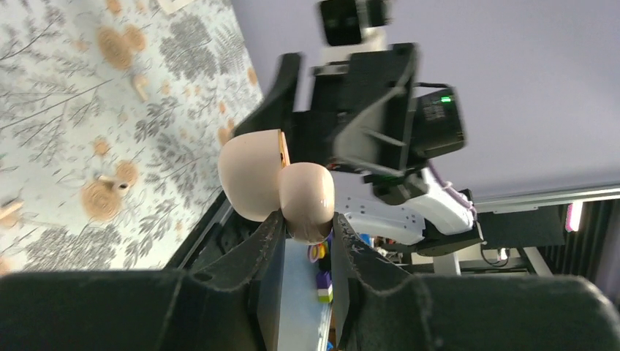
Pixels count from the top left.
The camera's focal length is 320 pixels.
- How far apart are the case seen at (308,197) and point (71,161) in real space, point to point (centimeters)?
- About 27.2 cm
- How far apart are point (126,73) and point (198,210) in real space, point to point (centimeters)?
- About 19.7 cm
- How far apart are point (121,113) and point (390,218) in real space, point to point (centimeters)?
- About 41.9 cm
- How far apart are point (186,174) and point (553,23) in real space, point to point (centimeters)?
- About 73.1 cm
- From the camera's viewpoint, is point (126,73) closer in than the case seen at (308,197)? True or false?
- False
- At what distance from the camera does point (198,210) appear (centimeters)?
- About 44.9 cm
